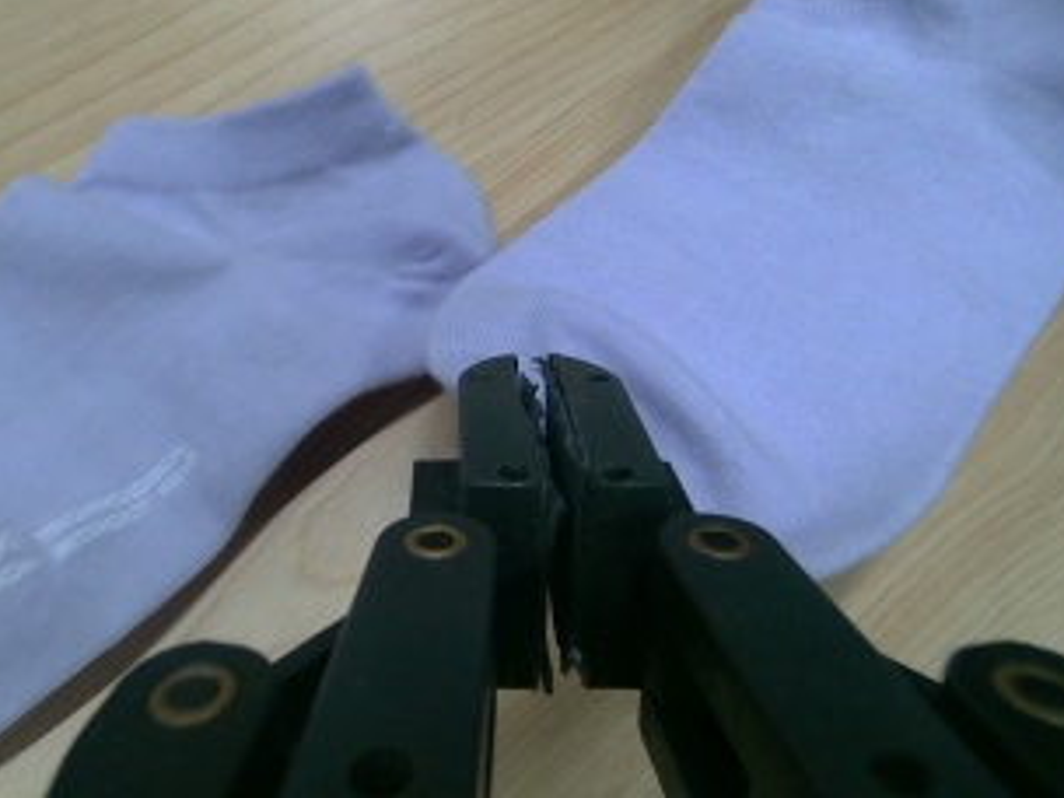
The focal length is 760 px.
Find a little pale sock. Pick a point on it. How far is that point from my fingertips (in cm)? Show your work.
Where the fingertips would meet: at (520, 428), depth: about 11.4 cm
Little pale sock: at (817, 257), depth: about 14.4 cm
Forward = object depth - fingertip depth = 14.4 - 11.4 = 3.0 cm
Right of the fingertips: about 5.9 cm
Down from the fingertips: about -3.1 cm
Total distance = sqrt(forward^2 + right^2 + down^2) = sqrt(3.0^2 + 5.9^2 + (-3.1)^2) = 7.3 cm
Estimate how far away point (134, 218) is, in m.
0.155
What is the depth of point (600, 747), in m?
0.125
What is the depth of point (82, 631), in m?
0.124
